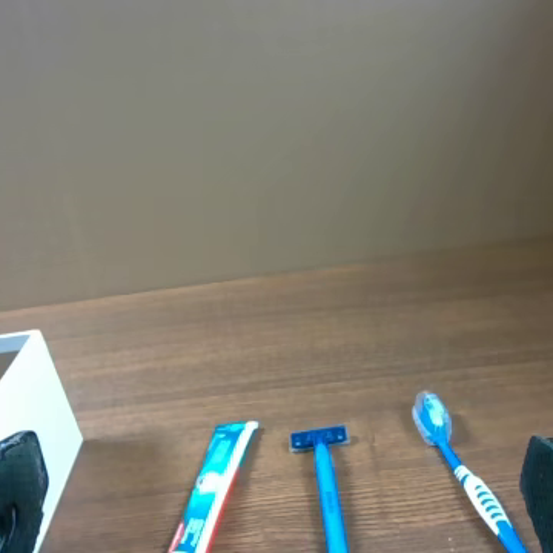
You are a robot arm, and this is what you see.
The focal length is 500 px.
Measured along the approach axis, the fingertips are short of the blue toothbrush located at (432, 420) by 7.8 in.
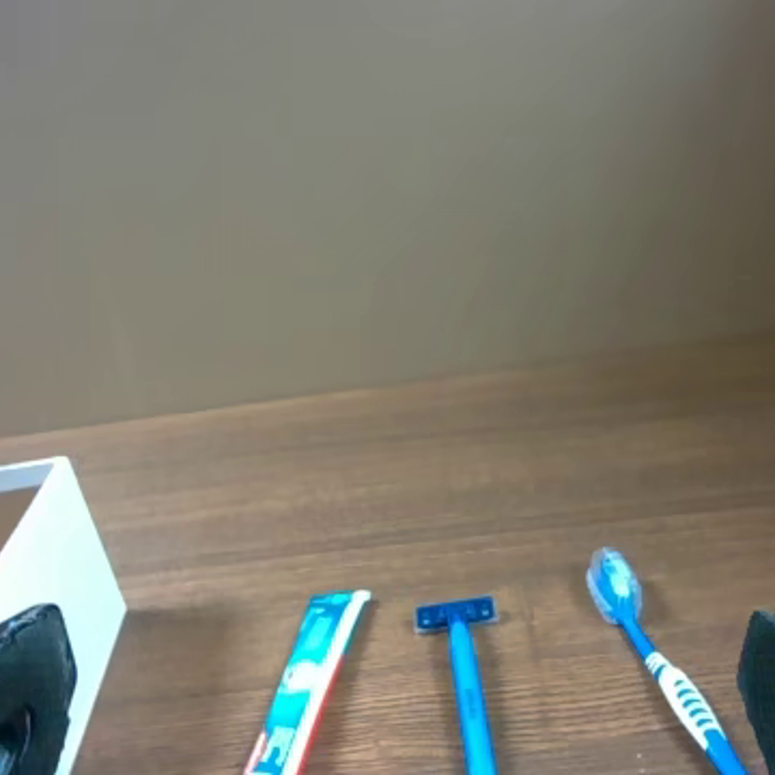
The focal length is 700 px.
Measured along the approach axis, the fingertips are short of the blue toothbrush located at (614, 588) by 7.8 in.
